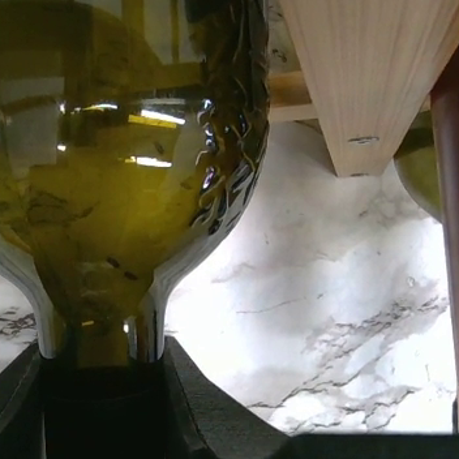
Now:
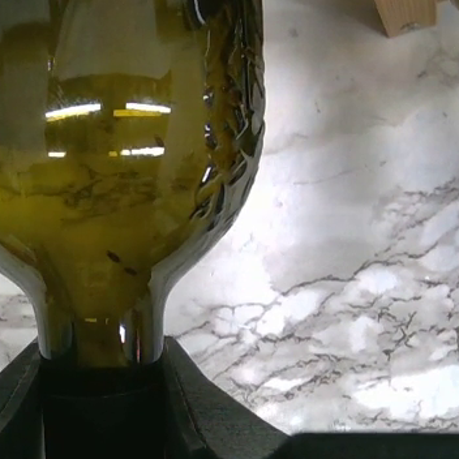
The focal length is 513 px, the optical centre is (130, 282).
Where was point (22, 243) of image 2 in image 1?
moved
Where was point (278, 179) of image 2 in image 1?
[223, 307]
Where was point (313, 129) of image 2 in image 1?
[260, 260]
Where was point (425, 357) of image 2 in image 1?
out of view
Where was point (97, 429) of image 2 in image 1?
moved
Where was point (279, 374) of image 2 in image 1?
out of view
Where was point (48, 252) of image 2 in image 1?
moved
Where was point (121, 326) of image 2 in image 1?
moved
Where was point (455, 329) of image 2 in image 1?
hidden
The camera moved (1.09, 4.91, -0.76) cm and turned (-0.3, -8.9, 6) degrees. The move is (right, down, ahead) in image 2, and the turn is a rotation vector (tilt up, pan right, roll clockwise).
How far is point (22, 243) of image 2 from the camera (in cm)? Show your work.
In image 1: it moved, so can't triangulate
Depth by eye ~ 9.4 cm
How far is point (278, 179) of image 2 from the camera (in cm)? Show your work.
In image 1: (223, 307)
Lens distortion: small
With the camera's turn undone = (223, 307) rotated by (0.3, 8.9, -6) degrees = (310, 291)
Disparity in y = 291 - 179 = 112 px
Pixels from centre = 291 - 282 = 9 px
Depth = (focal length * move down - pixels from centre * move ahead) / disparity = (513 * 4.91 - 9 * (-0.76)) / 112 = (2518.83 - (-6.84)) / 112 = 2525.67 / 112 = 22.6 cm
